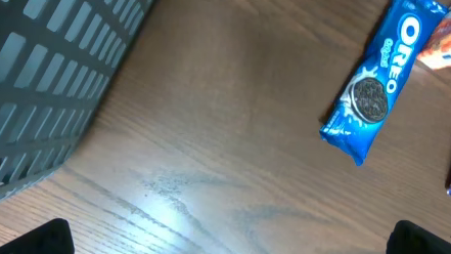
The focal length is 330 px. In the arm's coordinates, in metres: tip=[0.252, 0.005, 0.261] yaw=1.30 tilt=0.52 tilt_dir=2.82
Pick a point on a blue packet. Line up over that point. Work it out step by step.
Blue packet: pixel (415, 13)
Spot straight below the gripper: (218, 167)
Gap right in the image ≈ 0.207 m
Gap up in the image ≈ 0.167 m
Image right, in the arm's axes = (cos(yaw), sin(yaw)) = (cos(1.30), sin(1.30)) = (0.267, 0.964)
Image up, in the arm's axes = (-sin(yaw), cos(yaw)) = (-0.964, 0.267)
Move = gap right × image right + gap up × image up = 0.207 × (0.267, 0.964) + 0.167 × (-0.964, 0.267) = (-0.106, 0.244) m
New position = tip + move = (0.252, 0.005) + (-0.106, 0.244) = (0.146, 0.249) m
Length of the move = √((-0.106)² + 0.244²) = 0.266 m
Lined up before the move (within 0.02 m)? 0.266 ≥ 0.02, so no
